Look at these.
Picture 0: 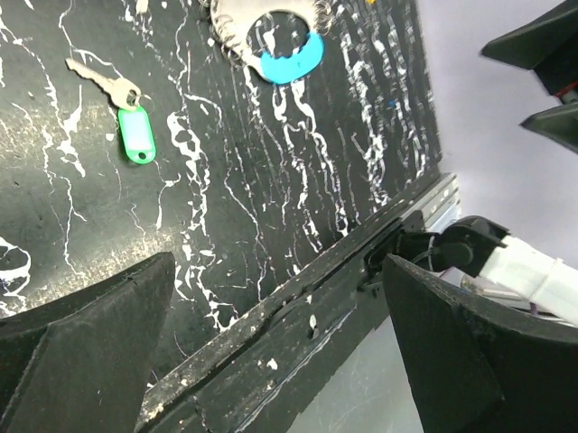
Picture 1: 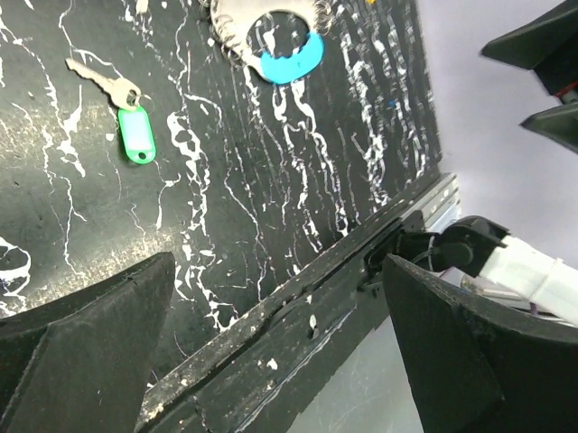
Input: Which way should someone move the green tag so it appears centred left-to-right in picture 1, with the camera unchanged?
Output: right
